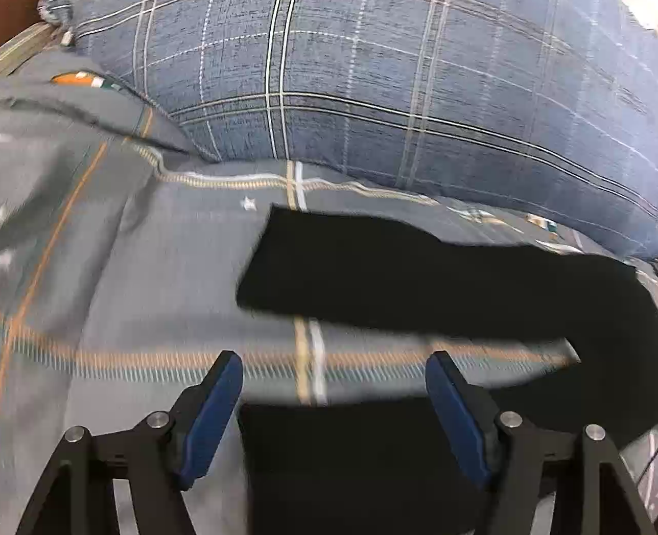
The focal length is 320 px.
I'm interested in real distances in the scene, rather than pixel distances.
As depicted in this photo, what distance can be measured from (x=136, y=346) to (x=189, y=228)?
0.394 ft

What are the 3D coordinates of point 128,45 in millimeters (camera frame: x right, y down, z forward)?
(-229, -254, 237)

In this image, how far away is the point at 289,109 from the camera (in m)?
0.309

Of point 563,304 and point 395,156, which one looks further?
point 395,156

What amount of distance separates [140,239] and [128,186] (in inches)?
2.07

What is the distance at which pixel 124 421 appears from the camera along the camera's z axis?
160mm

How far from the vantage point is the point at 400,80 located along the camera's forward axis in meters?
0.291

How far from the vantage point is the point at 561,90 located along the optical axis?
11.09 inches

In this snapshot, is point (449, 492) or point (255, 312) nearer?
point (449, 492)

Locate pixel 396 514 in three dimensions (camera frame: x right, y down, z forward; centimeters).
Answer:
(3.5, 12.9, 12.4)

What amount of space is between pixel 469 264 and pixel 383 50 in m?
0.237

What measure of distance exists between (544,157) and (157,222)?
0.476m

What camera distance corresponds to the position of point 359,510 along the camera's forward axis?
0.418ft

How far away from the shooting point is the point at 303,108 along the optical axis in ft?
1.016

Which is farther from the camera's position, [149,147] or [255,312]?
[149,147]

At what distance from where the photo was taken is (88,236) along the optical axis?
0.678 feet

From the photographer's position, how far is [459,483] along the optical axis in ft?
0.440

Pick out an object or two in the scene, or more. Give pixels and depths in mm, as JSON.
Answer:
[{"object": "black pants", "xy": [438, 286], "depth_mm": 252}, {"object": "large blue plaid pillow", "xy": [387, 82], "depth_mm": 293}, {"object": "grey patterned bed sheet", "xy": [80, 286], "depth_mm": 194}]
